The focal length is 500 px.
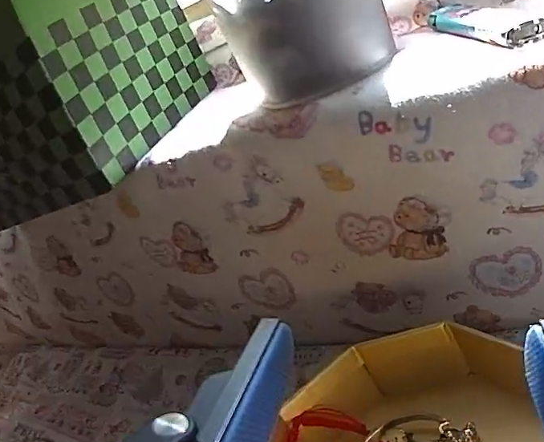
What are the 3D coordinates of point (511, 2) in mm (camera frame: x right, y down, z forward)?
(119, -115, 214)

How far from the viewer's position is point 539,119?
0.528 ft

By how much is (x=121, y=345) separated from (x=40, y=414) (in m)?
0.099

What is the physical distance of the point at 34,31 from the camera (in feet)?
0.699

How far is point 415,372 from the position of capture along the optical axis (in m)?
0.225

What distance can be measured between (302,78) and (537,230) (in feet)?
0.422

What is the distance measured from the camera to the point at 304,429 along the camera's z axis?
0.220m

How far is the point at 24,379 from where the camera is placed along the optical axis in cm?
42.9

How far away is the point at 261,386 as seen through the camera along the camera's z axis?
0.329 ft

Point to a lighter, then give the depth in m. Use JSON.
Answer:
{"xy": [487, 26], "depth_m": 0.181}

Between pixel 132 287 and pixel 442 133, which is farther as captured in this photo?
pixel 132 287

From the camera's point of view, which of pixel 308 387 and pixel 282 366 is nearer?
pixel 282 366

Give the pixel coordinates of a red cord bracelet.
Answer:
(310, 435)

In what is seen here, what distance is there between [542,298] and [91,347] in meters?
0.374

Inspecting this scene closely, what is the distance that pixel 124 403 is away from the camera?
335 mm

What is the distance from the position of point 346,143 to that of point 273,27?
0.062 meters

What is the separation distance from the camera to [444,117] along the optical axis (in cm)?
17.7

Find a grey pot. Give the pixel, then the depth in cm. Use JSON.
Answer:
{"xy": [302, 30], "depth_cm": 20.5}

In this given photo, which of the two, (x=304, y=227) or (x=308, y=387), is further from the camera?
(x=304, y=227)

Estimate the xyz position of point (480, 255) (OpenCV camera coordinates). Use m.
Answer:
(0.098, 0.017, 0.218)
